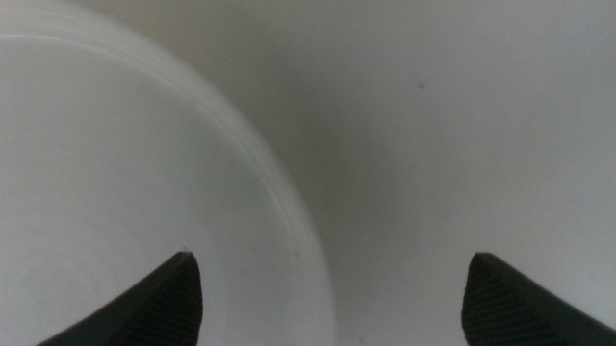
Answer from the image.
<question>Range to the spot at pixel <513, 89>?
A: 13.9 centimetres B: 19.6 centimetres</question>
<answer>A: 13.9 centimetres</answer>
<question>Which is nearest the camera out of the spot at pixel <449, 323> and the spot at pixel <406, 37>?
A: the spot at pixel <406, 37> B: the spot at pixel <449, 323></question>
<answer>A: the spot at pixel <406, 37></answer>
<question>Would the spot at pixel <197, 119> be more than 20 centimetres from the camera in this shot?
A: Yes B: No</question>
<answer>B: No</answer>
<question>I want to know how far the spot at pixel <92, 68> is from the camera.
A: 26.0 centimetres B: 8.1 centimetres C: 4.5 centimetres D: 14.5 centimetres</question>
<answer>D: 14.5 centimetres</answer>
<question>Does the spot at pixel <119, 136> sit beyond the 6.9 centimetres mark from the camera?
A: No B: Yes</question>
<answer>B: Yes</answer>
